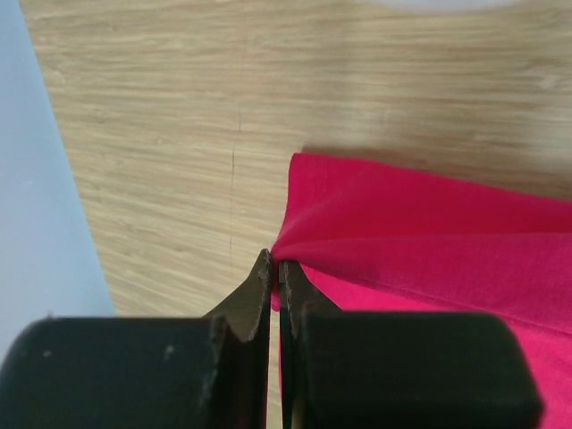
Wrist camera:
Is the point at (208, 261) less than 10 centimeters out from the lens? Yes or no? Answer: no
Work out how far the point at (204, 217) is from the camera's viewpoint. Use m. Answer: roughly 0.259 meters
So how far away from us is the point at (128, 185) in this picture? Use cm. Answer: roughly 28.4 centimeters
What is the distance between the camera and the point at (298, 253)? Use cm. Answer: roughly 16.7 centimeters
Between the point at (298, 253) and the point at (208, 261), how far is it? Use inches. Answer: roughly 5.1 inches
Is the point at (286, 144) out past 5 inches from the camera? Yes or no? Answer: yes
